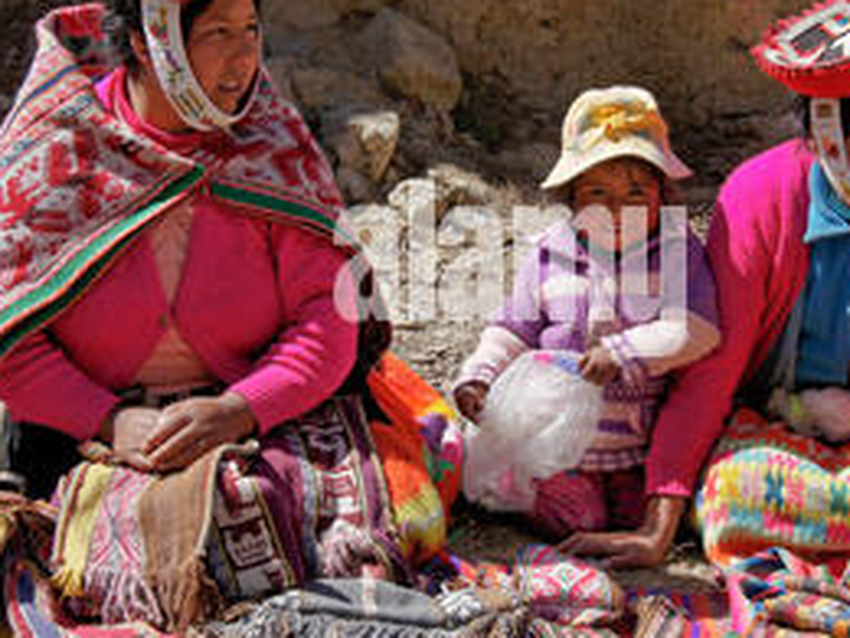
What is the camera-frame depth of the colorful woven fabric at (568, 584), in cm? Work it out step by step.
Edges: (511, 566), (623, 615)
Real size across the view ~ 26.6 cm
Size in the image = sqrt((623 - 511)**2 + (615 - 566)**2) = 122 px
Focal length ~ 1320 px
Depth = focal length * real size / size in the image = 1320 * 26.6 / 122 = 287.8 cm
